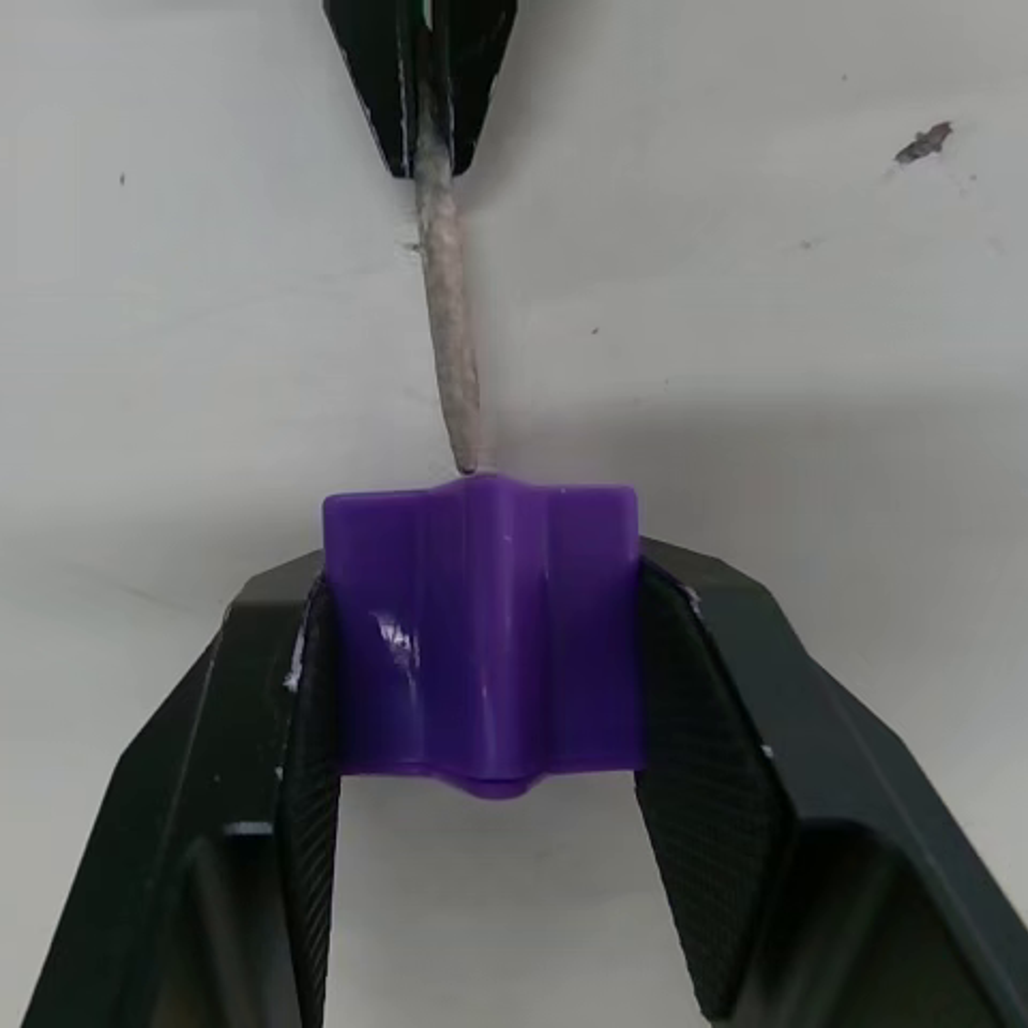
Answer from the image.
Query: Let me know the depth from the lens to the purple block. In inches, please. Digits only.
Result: 3.0
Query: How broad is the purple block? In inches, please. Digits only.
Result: 1.1
